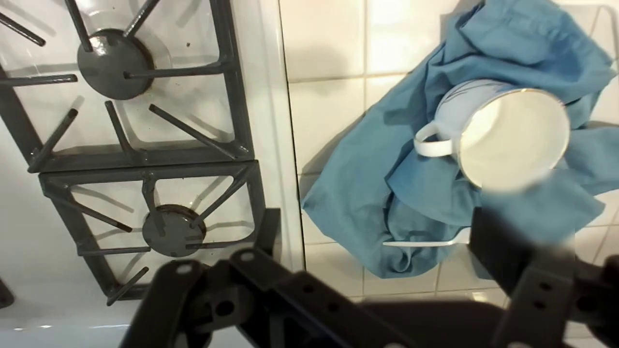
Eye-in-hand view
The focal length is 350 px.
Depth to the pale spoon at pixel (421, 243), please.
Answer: About 465 millimeters
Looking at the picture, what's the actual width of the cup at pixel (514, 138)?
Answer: About 114 millimeters
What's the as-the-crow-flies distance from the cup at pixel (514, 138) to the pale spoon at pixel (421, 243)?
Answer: About 199 millimeters
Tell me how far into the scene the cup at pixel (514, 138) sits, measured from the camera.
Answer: About 311 millimeters
